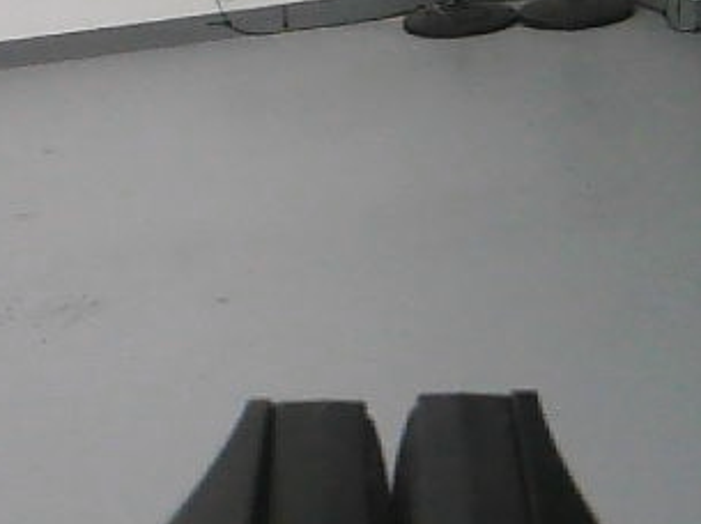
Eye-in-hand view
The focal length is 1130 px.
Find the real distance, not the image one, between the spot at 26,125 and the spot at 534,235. 1.72 meters
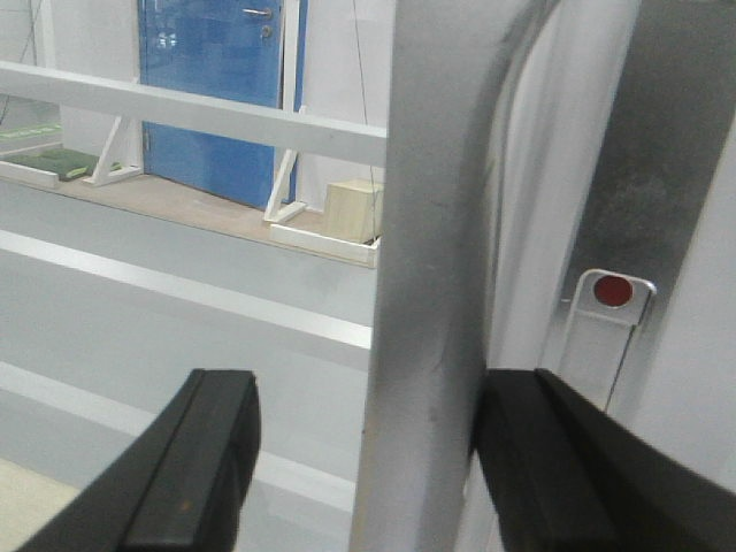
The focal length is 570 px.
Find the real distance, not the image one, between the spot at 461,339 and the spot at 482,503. 0.23 meters
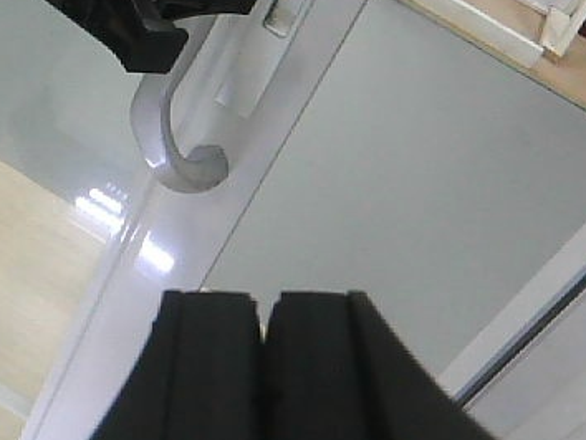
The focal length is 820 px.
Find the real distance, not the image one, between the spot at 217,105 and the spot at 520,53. 2.40 meters
